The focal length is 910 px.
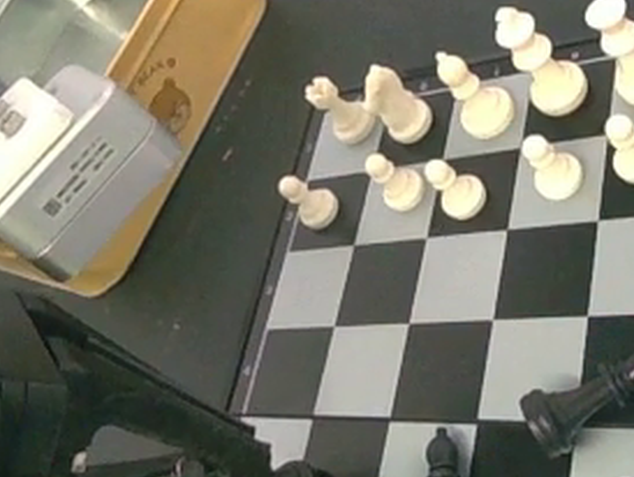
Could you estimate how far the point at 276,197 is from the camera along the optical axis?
395 mm

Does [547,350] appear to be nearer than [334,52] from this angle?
Yes

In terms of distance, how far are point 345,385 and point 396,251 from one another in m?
0.05

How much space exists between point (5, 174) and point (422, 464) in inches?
5.76

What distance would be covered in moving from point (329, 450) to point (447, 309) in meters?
0.06

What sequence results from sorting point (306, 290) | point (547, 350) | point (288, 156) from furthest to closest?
point (288, 156), point (306, 290), point (547, 350)

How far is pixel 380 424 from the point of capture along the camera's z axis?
287mm

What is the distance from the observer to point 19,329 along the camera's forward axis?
0.740 ft

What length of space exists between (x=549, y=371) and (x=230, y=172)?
0.688 ft

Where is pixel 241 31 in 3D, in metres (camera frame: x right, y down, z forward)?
(-0.037, -0.105, 0.463)

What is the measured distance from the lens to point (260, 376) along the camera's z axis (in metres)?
0.33

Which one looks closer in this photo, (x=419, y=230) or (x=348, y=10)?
(x=419, y=230)

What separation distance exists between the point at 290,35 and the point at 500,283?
0.21m

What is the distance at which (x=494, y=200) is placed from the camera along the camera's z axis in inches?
11.79

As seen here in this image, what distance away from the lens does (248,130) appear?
431 millimetres

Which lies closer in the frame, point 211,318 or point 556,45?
point 556,45

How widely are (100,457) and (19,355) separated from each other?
0.19m

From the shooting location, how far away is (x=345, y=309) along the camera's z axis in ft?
1.05

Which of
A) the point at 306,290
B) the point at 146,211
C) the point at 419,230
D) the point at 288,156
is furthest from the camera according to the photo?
the point at 146,211

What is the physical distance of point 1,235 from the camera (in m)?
0.20

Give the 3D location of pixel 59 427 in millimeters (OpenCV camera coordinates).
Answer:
(-54, 40, 202)

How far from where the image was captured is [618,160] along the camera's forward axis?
26.8cm

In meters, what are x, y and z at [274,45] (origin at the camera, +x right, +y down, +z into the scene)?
(-0.020, -0.096, 0.453)
